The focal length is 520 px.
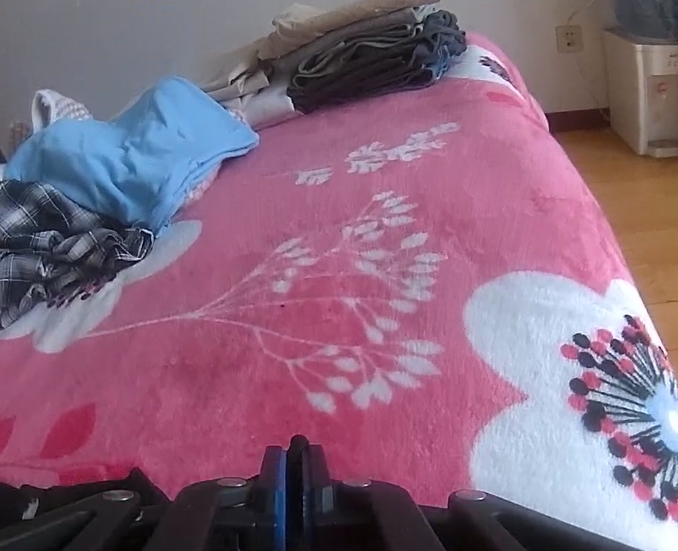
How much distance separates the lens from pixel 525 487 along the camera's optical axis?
198 mm

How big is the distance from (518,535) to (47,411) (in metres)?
0.356

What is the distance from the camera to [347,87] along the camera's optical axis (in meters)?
0.655

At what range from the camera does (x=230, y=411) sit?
280 millimetres

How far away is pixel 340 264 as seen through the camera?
14.23 inches

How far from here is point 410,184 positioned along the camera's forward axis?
1.383 ft

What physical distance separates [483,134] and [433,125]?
65 mm

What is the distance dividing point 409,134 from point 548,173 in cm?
16.2

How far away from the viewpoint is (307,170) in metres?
0.506

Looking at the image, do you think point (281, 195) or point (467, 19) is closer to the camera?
point (281, 195)

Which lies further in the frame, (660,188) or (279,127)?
(660,188)

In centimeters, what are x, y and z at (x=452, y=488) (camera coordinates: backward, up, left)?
(-20.7, -8.9, -5.0)

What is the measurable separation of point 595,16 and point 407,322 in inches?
59.88

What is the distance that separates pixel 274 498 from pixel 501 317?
0.697ft

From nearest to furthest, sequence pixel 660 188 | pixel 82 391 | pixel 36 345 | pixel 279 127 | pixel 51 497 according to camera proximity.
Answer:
1. pixel 51 497
2. pixel 82 391
3. pixel 36 345
4. pixel 279 127
5. pixel 660 188

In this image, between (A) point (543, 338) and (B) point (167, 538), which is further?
(A) point (543, 338)

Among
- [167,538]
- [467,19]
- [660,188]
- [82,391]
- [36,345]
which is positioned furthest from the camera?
[467,19]

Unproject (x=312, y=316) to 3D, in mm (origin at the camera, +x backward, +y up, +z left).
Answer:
(-325, -25, 16)

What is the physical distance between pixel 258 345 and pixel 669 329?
0.839 m

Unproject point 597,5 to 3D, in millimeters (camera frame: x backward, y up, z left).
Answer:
(-1300, 834, -790)

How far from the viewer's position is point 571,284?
0.945 ft

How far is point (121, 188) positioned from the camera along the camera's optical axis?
47.9 centimetres

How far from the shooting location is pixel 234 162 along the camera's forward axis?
0.595m
